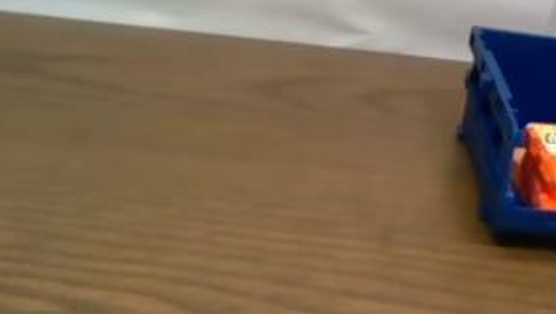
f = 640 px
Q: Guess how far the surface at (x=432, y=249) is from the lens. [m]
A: 0.367 meters.
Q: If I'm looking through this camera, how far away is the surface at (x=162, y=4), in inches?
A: 23.2 inches.
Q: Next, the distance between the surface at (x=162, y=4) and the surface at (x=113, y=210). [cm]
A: 25.9 centimeters.
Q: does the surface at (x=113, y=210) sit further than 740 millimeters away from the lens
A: No.
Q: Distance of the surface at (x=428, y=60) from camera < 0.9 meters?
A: Yes.
